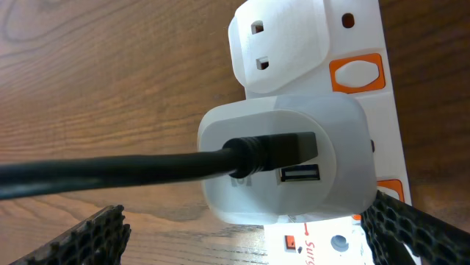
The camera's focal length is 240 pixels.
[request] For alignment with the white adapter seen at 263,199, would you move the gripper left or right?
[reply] I'd say right.
